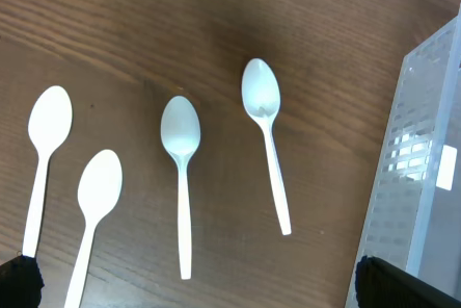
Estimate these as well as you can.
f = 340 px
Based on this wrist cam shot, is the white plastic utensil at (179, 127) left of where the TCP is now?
yes
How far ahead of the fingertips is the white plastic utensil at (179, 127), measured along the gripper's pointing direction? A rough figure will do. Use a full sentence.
Moving straight along its axis, the tool tip reaches the level of the white plastic utensil at (179, 127) after 226 millimetres.
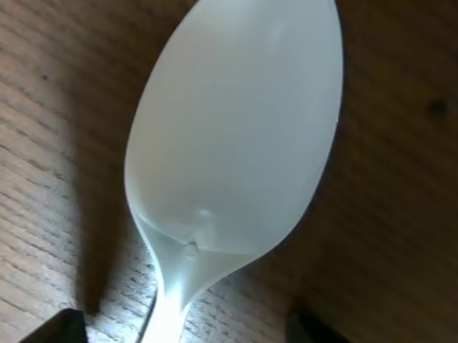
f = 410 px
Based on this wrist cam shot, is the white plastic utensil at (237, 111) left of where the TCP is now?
no
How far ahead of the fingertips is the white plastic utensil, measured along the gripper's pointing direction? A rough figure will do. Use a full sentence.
Moving straight along its axis, the tool tip reaches the level of the white plastic utensil after 6 millimetres.
